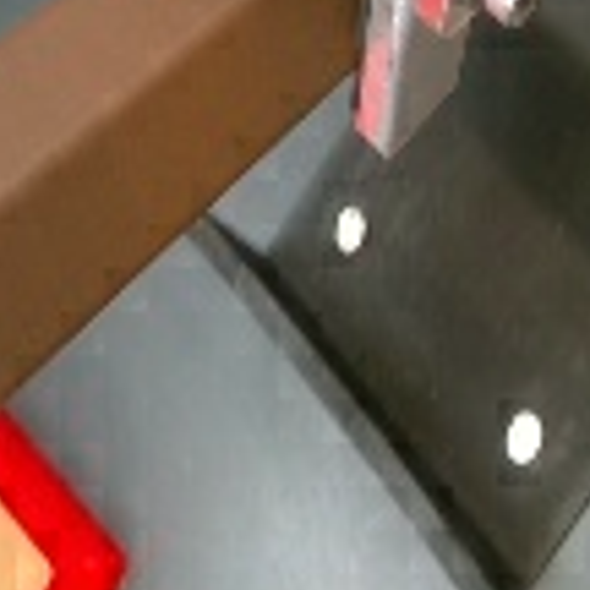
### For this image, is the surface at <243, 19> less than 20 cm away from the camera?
yep

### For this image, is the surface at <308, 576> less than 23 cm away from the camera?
nope

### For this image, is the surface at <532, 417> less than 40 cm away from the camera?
yep

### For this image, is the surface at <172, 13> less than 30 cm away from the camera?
yep

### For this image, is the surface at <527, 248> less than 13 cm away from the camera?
nope

